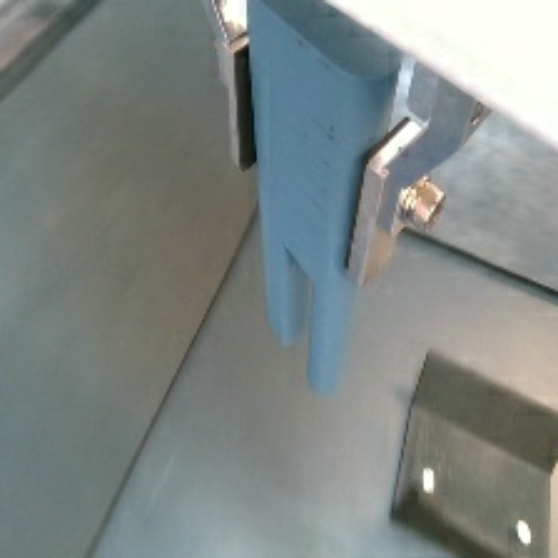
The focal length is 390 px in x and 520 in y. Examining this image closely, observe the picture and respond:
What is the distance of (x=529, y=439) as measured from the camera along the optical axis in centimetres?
32.4

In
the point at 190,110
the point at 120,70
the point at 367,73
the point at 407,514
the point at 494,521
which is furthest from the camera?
the point at 190,110

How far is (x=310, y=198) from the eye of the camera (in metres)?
0.141

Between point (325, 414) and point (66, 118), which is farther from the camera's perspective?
point (325, 414)

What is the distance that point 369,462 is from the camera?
336 mm

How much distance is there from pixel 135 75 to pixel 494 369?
395mm

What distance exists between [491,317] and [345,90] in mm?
361

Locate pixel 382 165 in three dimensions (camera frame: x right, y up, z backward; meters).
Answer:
(0.029, 0.024, -0.109)

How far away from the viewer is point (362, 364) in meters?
0.374

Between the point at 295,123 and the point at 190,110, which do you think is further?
the point at 190,110

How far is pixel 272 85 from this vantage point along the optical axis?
129 millimetres

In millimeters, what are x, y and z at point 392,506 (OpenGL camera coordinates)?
(93, -141, -318)

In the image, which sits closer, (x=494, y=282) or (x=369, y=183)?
(x=369, y=183)

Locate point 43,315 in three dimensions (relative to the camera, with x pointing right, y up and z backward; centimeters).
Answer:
(-17.5, -2.0, -28.9)

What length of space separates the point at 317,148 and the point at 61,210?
25.4 centimetres

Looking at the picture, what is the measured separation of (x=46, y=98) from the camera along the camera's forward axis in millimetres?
301

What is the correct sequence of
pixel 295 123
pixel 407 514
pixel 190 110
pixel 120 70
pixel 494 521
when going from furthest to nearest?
pixel 190 110 > pixel 120 70 > pixel 494 521 > pixel 407 514 > pixel 295 123

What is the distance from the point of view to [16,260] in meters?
0.279

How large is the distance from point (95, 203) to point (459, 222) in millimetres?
359

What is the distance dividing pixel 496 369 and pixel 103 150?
15.33 inches

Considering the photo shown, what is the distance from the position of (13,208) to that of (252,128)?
221mm

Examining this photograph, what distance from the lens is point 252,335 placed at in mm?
387

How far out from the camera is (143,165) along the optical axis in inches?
13.87
